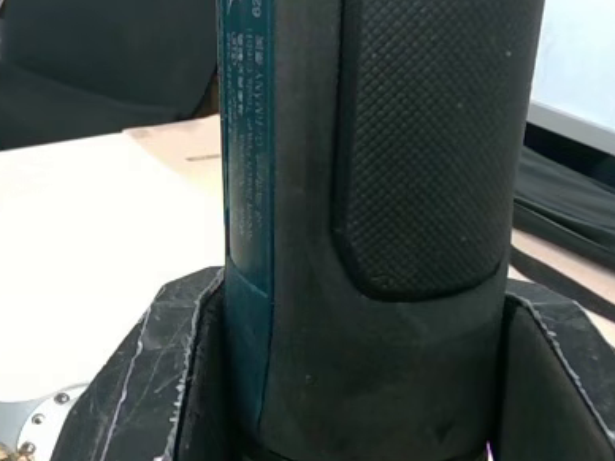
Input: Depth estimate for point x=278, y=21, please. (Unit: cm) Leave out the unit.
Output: 6.0
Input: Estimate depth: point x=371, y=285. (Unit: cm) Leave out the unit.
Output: 6.6
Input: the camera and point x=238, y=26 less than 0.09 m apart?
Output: yes
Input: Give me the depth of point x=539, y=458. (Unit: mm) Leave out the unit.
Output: 71
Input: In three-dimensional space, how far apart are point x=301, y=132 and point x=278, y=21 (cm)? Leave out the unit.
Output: 1.1
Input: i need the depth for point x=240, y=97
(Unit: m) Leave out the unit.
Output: 0.065
